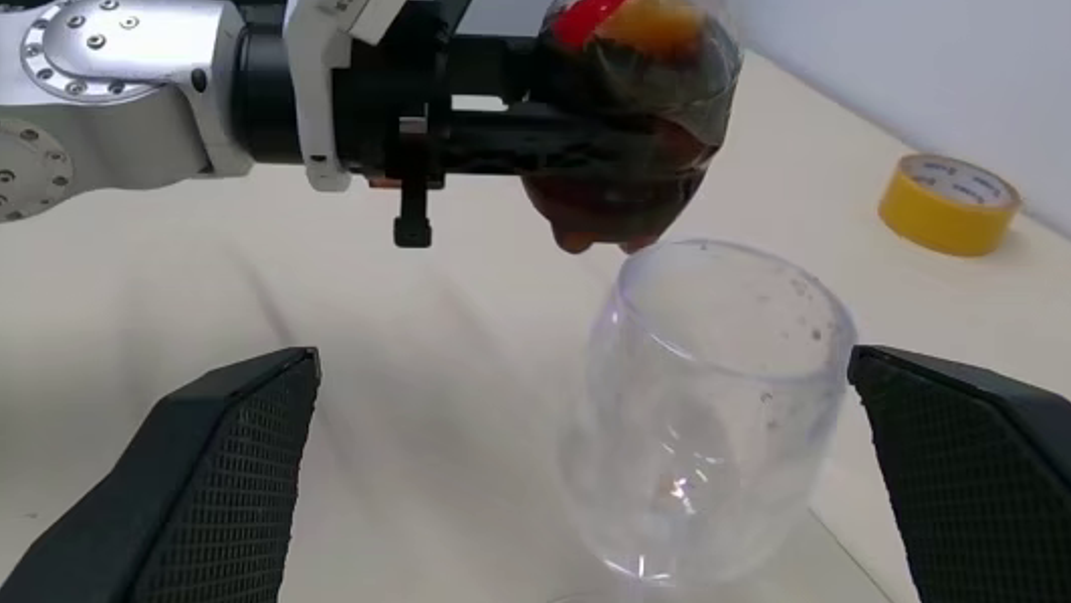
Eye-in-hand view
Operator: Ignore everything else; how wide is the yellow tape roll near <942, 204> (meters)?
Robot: roughly 0.084 meters
